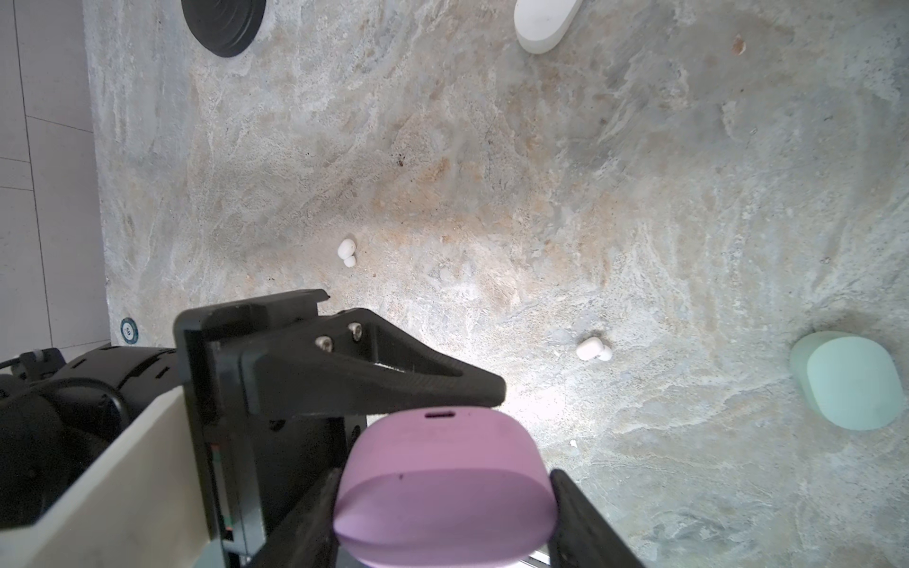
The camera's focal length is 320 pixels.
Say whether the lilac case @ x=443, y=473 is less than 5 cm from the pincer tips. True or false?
true
